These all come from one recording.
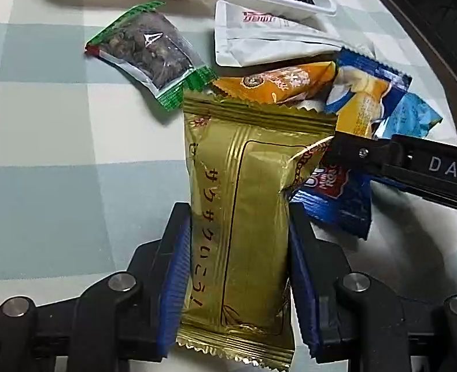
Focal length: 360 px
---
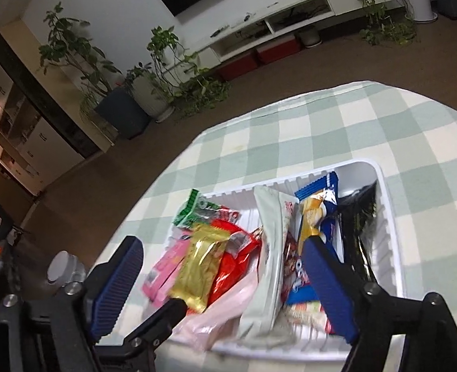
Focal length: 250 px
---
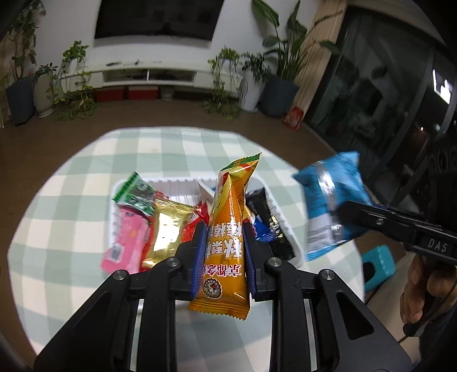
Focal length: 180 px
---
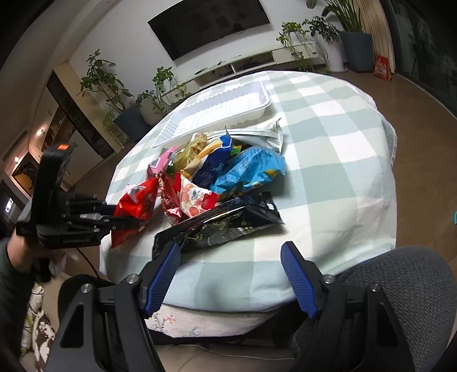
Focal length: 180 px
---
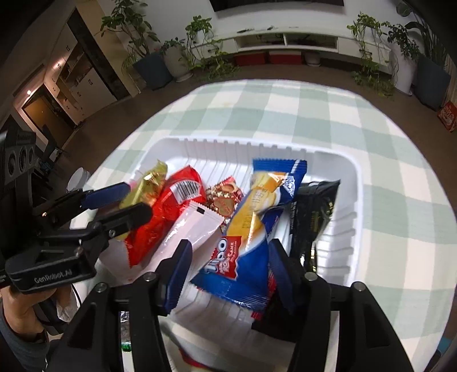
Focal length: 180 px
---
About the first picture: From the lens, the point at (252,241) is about 11.0 centimeters away.
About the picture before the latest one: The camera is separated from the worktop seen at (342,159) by 17.7 centimeters.
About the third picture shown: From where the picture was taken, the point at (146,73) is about 150.4 centimeters away.
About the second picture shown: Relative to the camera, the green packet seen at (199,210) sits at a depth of 31.9 centimeters.
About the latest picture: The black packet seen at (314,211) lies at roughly 12.6 centimeters from the camera.
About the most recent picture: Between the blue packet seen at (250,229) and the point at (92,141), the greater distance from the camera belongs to the point at (92,141).
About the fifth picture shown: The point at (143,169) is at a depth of 23.4 centimeters.
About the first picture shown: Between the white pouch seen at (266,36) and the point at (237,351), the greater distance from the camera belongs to the white pouch seen at (266,36).
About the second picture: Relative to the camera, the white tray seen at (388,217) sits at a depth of 18.6 centimeters.
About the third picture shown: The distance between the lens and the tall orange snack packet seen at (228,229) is 10.1 centimeters.
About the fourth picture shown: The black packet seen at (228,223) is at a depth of 16.2 centimeters.
